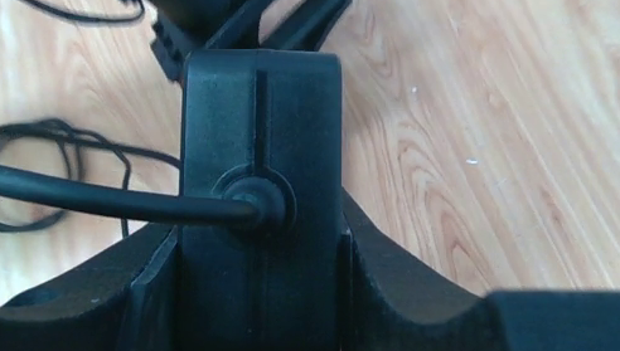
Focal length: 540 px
Pixel column 324, row 233 lies at roughly ten centimetres from the camera.
Behind pixel column 206, row 112, at a greater camera distance, sits pixel column 509, row 263, by twenty-five centimetres.
When pixel column 560, row 224 and pixel column 348, row 289 are compared by camera distance, the farther is pixel column 560, row 224.
Pixel column 14, row 240 sits thirty-seven centimetres from the camera.
Seen from the camera, pixel column 325, row 3 lies at a depth of twenty-eight centimetres.
From pixel column 206, row 112 to pixel column 348, row 289 it is four centimetres.
